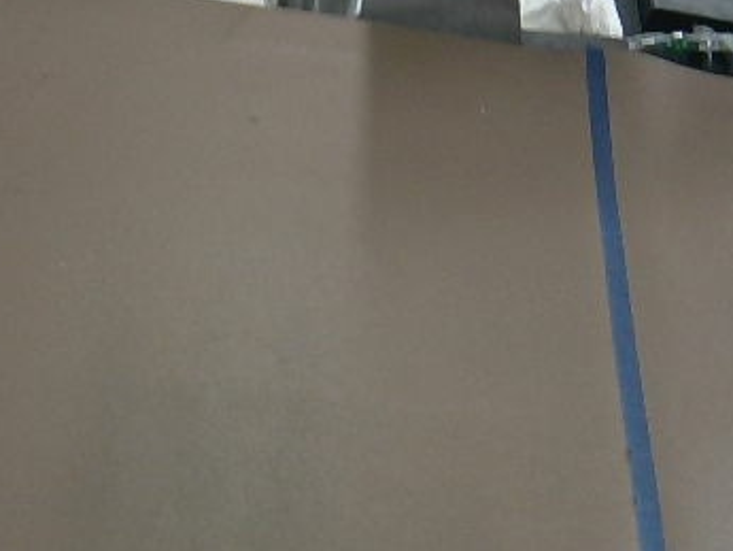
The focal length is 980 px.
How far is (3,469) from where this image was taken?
12.62 inches

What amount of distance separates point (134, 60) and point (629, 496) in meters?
0.263

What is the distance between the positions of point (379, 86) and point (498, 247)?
91 mm

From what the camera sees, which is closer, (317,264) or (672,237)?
(317,264)

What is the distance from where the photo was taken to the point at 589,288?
403 mm

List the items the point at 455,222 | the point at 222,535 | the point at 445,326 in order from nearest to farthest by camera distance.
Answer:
the point at 222,535
the point at 445,326
the point at 455,222

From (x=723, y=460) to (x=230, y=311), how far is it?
196 mm

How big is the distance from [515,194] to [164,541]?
0.665 feet

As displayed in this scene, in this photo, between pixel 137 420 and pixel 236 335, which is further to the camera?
pixel 236 335

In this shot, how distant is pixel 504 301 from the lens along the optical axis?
0.392 metres

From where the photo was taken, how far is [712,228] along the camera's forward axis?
430mm

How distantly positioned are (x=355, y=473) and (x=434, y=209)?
0.119 metres

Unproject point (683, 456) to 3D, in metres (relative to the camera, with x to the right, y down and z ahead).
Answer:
(0.120, 0.069, 0.374)

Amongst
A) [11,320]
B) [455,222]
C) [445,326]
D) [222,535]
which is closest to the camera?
[222,535]

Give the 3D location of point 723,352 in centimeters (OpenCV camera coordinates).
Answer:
(14.4, 3.1, 40.1)

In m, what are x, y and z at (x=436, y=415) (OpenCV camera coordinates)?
(0.026, 0.052, 0.362)

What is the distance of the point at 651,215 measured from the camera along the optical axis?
428 mm

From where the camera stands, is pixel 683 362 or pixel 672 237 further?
pixel 672 237

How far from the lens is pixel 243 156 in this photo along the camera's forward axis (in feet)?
1.311

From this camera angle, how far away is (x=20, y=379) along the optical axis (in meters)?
0.336

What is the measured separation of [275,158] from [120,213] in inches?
2.66

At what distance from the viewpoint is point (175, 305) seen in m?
0.361

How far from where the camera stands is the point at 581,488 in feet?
1.179
